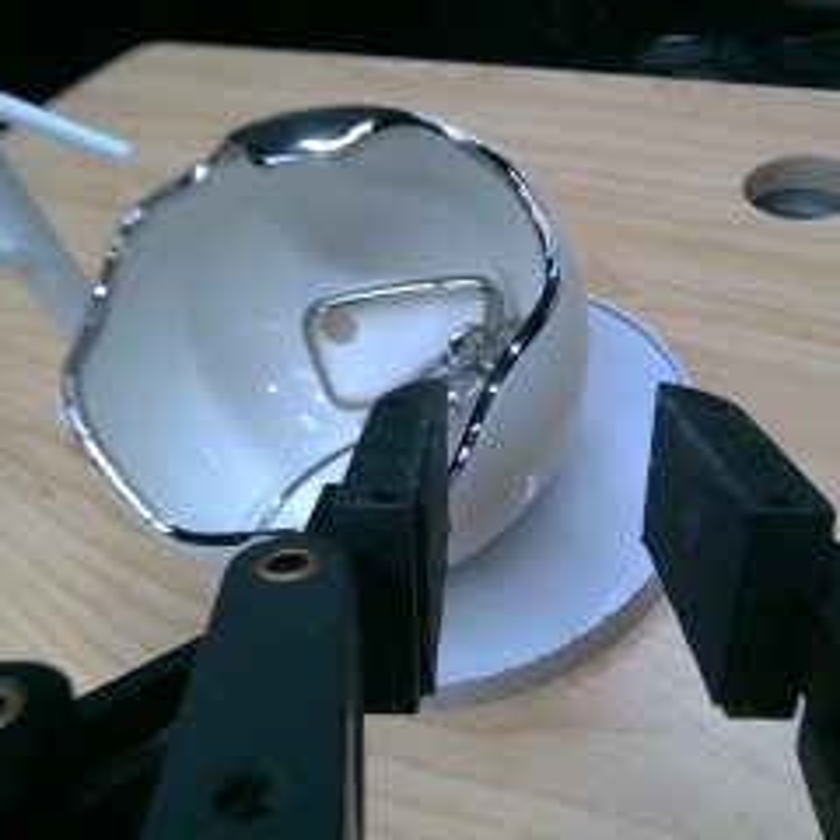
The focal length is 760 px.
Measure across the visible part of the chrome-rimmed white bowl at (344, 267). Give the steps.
Actual size ≈ 13.5 cm
Edge pixels: (75, 346), (586, 324)
Apparent size = √((586 − 75)² + (346 − 324)²) = 511 px
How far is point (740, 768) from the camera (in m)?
0.185
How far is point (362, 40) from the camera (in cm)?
154.2
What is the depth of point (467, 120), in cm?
43.1
